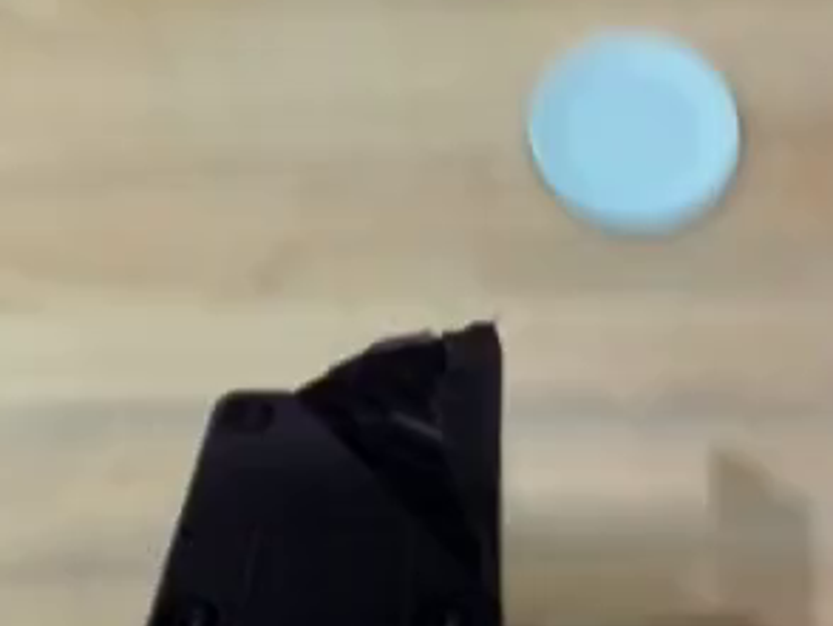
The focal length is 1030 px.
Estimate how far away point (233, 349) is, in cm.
54.3
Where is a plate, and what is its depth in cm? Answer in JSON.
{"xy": [636, 128], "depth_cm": 57.2}
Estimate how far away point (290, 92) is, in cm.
58.5
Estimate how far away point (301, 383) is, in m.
0.538
